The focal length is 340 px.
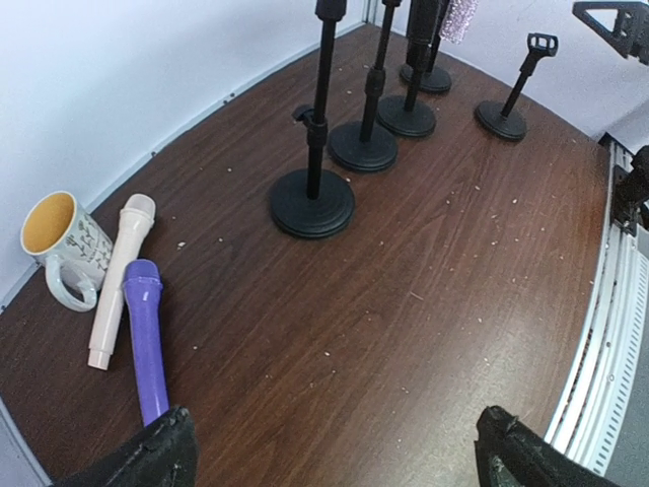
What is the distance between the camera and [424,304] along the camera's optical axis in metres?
0.404

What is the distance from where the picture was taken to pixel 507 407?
345 millimetres

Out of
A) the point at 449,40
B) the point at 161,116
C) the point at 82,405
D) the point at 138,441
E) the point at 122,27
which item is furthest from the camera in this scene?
the point at 161,116

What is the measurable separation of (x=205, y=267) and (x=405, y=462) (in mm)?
331

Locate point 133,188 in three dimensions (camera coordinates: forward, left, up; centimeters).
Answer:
(46.9, 31.5, 10.3)

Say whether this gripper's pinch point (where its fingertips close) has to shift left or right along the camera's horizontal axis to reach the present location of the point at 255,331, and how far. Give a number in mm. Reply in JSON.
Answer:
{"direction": "left", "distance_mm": 91}

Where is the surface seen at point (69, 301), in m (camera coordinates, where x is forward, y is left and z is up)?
(0.298, 0.292, -0.053)

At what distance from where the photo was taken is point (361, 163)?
1.603 ft

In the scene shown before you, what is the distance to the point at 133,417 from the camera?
0.315 m

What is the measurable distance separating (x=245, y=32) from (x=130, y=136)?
0.938ft

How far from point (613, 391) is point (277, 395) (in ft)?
1.517

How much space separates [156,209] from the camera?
451mm

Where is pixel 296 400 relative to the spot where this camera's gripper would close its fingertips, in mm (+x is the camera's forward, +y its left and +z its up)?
(250, 41, -105)

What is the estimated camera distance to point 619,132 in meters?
0.606

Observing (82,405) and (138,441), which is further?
(82,405)

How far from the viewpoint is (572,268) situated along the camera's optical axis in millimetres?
442

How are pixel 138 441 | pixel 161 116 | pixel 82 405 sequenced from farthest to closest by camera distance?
pixel 161 116, pixel 82 405, pixel 138 441

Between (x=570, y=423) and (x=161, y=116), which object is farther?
(x=161, y=116)

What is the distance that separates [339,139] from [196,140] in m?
0.240

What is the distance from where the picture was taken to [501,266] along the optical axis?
1.432 ft

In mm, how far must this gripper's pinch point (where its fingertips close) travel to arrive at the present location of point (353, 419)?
274

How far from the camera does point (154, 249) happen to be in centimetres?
42.0

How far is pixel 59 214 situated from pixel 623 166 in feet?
3.495

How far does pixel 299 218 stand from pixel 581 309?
0.430 metres

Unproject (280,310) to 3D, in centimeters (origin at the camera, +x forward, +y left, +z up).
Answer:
(39.1, 6.2, -6.7)

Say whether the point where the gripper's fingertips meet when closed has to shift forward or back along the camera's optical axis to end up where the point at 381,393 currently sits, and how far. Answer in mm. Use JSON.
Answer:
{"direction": "forward", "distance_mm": 258}

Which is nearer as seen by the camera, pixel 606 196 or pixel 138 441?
pixel 138 441
